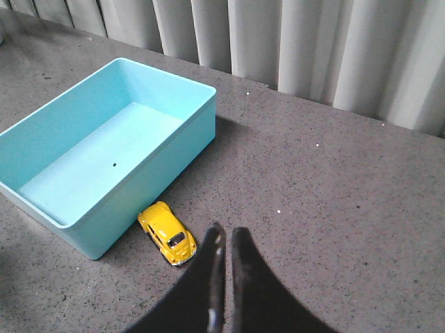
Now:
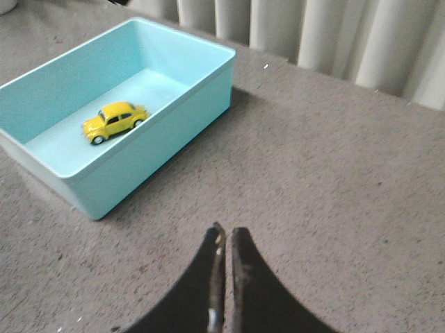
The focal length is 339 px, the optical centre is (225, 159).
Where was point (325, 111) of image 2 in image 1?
[305, 136]
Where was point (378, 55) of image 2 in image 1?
[351, 82]
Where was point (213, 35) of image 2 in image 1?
[196, 64]
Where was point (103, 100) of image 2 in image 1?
[94, 138]
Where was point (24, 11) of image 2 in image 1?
[12, 47]
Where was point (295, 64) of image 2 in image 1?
[274, 89]
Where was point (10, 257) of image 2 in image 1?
[17, 302]
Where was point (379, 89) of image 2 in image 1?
[354, 112]
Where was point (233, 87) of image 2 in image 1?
[217, 117]
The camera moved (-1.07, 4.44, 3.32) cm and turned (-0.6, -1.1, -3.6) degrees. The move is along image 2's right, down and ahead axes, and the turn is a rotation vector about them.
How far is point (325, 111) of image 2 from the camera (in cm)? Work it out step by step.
In image 1: (305, 136)
Lens distortion: small
Without the rotation = (305, 136) rotated by (0.6, 1.1, 3.6) degrees = (313, 138)
Shift in y = 138 - 111 = 27 px
Pixels from centre = 138 - 159 = -21 px
Depth = (focal length · move down - pixels from centre · move ahead) / shift = (339 · 4.44 - (-21) · 3.32) / 27 = (1505.16 - (-69.72)) / 27 = 1574.88 / 27 = 58.3 cm
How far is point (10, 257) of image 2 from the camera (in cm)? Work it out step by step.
In image 1: (17, 302)
Lens distortion: small
Without the rotation = (17, 302) rotated by (0.6, 1.1, 3.6) degrees = (18, 283)
Shift in y = 283 - 257 = 26 px
Pixels from centre = 283 - 159 = 124 px
Depth = (focal length · move down - pixels from centre · move ahead) / shift = (339 · 4.44 - 124 · 3.32) / 26 = (1505.16 - 411.68) / 26 = 1093.48 / 26 = 42.1 cm
